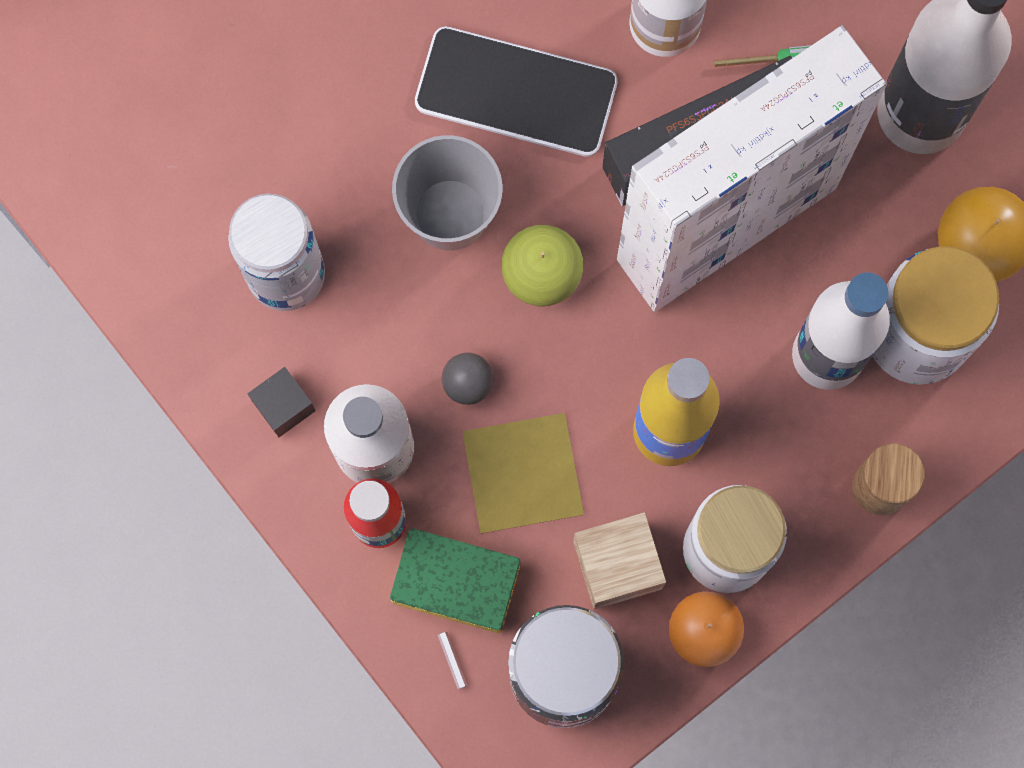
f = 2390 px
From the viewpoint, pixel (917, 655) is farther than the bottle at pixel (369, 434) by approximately 84cm.
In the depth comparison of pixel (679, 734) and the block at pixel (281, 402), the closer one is the block at pixel (281, 402).
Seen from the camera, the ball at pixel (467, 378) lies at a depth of 193cm.
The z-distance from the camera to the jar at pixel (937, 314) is 184cm.
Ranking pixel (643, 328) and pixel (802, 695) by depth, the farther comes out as pixel (802, 695).
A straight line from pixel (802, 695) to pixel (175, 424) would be 96cm long.
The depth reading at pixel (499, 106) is 201cm.
